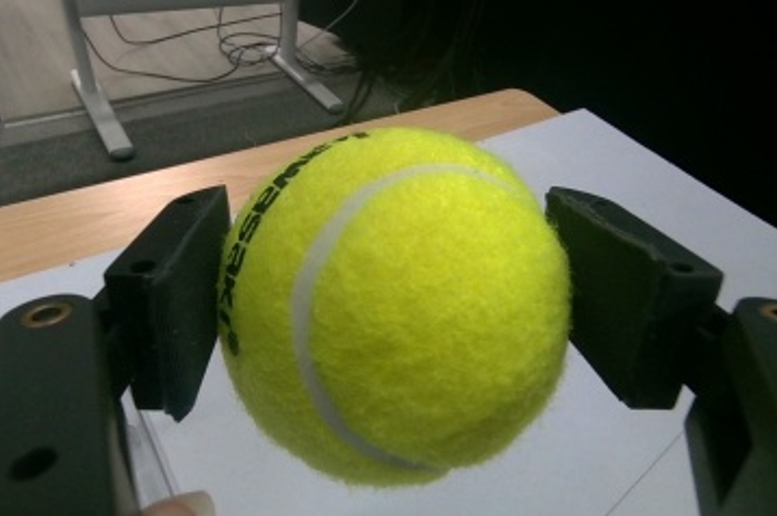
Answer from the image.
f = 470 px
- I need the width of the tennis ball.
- 5.4 cm.
